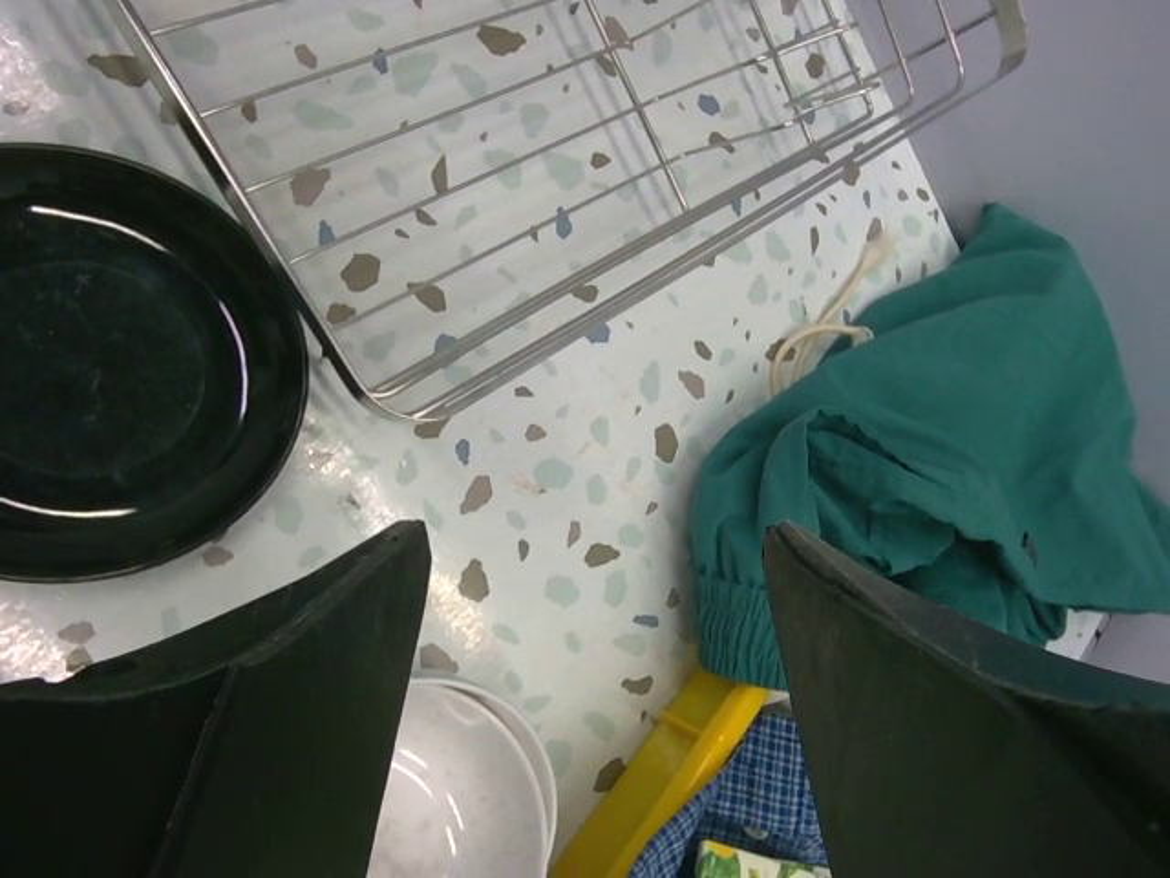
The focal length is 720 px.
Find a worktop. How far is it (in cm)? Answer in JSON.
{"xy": [585, 460], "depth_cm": 36.8}
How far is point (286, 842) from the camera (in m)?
0.084
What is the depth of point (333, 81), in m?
0.310
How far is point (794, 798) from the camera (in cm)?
33.1
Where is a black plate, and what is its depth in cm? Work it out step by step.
Location: (110, 357)
Opposite edges: (154, 171), (154, 566)
Size in the image = 566 - 171 = 395 px
Actual size ~ 14.3 cm
Distance from the camera = focal length * actual size / size in the image = 720 * 14.3 / 395 = 26.1 cm
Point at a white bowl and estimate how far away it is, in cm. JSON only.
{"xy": [459, 796], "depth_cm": 30.1}
